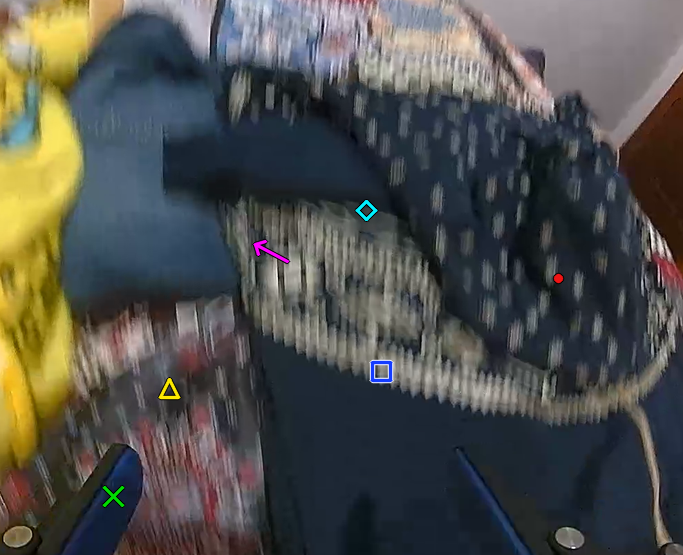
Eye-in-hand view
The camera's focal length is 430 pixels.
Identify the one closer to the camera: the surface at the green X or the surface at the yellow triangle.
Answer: the surface at the green X
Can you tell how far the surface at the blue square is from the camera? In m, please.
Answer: 0.200 m
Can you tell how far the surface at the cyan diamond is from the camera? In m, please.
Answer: 0.259 m
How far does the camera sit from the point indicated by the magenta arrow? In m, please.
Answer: 0.237 m
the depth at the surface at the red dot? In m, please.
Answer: 0.260 m
